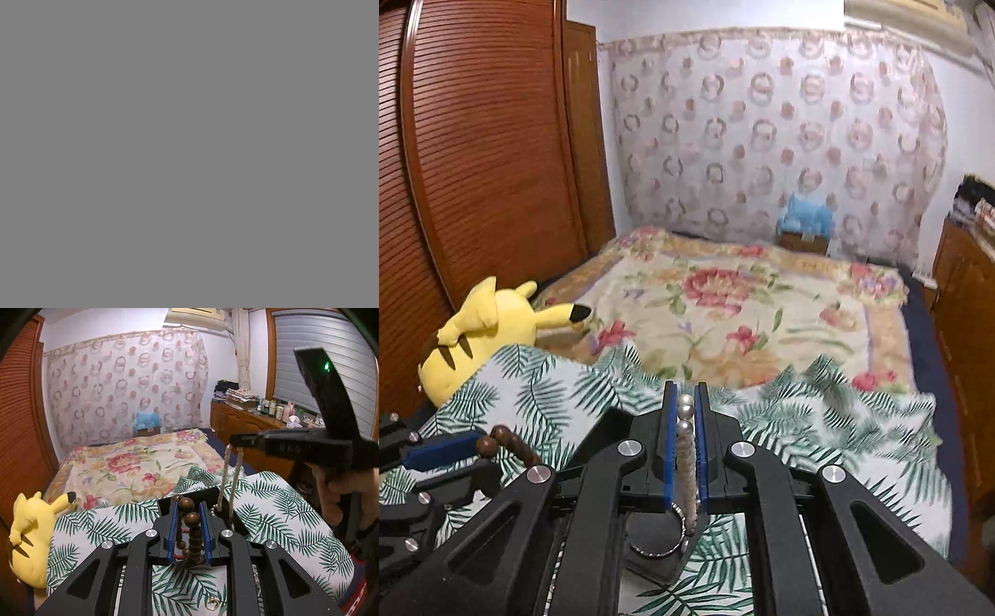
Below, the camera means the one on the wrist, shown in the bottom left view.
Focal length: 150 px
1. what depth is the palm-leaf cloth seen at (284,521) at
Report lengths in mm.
282
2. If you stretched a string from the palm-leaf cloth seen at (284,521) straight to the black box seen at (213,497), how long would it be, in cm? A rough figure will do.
19
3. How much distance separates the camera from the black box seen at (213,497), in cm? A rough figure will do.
31
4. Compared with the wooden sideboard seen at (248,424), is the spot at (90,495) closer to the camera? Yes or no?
yes
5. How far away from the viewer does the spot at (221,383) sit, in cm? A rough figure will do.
182
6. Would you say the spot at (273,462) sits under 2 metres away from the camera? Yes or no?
yes
